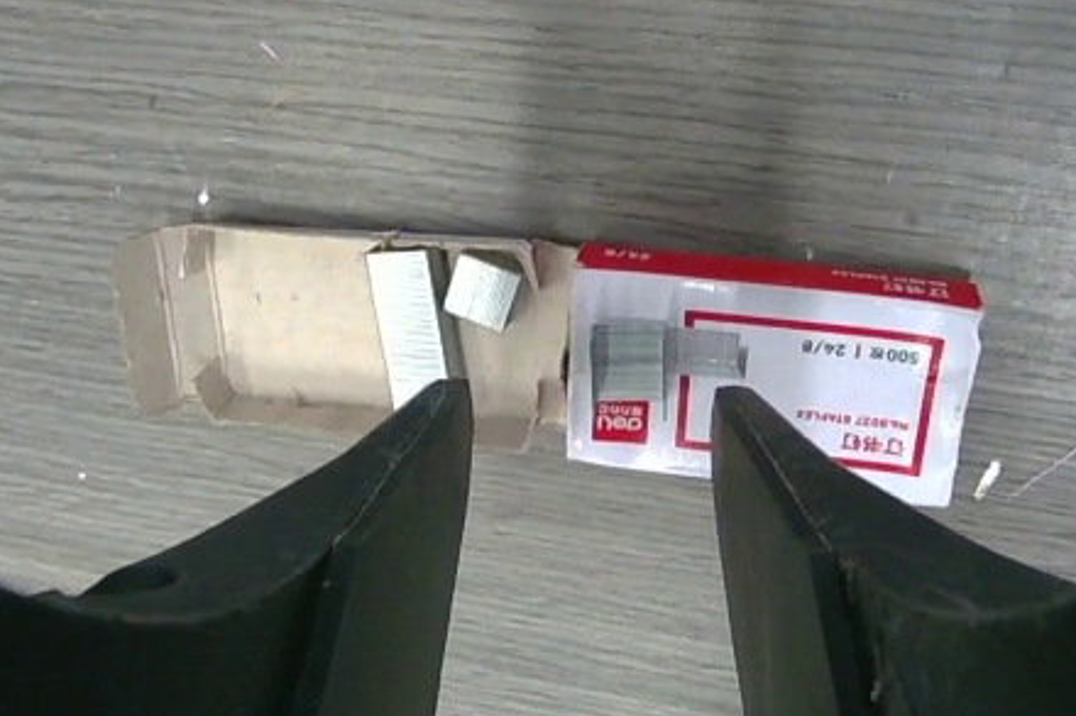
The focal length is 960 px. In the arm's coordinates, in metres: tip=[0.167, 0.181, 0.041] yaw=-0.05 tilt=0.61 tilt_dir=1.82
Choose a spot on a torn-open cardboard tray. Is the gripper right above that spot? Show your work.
Torn-open cardboard tray: at (250, 323)
Spot straight below the gripper: (613, 362)
Gap right in the image: about -0.077 m
Gap up in the image: about -0.001 m
Image right, in the arm's axes = (cos(yaw), sin(yaw)) = (cos(-0.05), sin(-0.05)) = (0.999, -0.050)
Image up, in the arm's axes = (-sin(yaw), cos(yaw)) = (0.050, 0.999)
Move = gap right * image right + gap up * image up = -0.077 * (0.999, -0.050) + (-0.001) * (0.050, 0.999) = (-0.077, 0.003) m
Target = tip + move = (0.167, 0.181) + (-0.077, 0.003) = (0.090, 0.184) m
Length of the move = sqrt((-0.077)^2 + 0.003^2) = 0.077 m
Lined up (within 0.02 m)? 0.077 >= 0.02, so no
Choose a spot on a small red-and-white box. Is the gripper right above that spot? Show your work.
Small red-and-white box: at (864, 355)
Spot straight below the gripper: (613, 362)
Gap right in the image: about 0.042 m
Gap up in the image: about 0.004 m
Image right, in the arm's axes = (cos(yaw), sin(yaw)) = (cos(-0.05), sin(-0.05)) = (0.999, -0.050)
Image up, in the arm's axes = (-sin(yaw), cos(yaw)) = (0.050, 0.999)
Move = gap right * image right + gap up * image up = 0.042 * (0.999, -0.050) + 0.004 * (0.050, 0.999) = (0.042, 0.002) m
Target = tip + move = (0.167, 0.181) + (0.042, 0.002) = (0.209, 0.183) m
Length of the move = sqrt(0.042^2 + 0.002^2) = 0.042 m
Lined up (within 0.02 m)? 0.042 >= 0.02, so no
